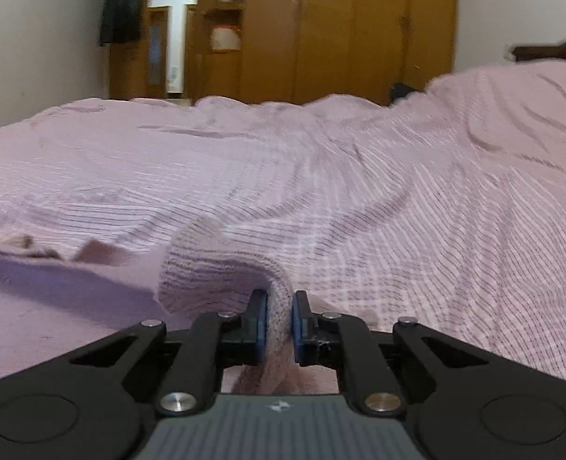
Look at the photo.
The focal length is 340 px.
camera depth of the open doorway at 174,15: 265.5 cm.
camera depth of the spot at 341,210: 38.3 cm.
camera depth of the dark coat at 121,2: 212.7 cm.
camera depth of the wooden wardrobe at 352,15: 224.6 cm.
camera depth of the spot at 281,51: 236.6 cm.
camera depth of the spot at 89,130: 77.5 cm.
